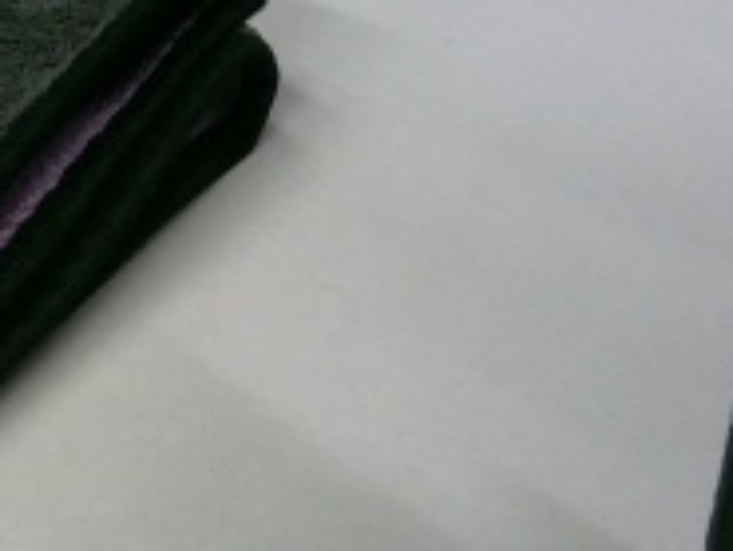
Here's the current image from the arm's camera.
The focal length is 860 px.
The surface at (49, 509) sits 13.5cm from the camera.
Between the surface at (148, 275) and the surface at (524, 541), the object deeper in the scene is the surface at (148, 275).
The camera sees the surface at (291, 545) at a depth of 13.0cm.
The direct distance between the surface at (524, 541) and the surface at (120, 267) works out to 9.0cm.
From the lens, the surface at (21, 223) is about 14.8cm away.
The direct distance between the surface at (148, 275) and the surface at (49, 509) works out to 4.9cm.
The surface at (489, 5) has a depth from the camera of 20.2cm.
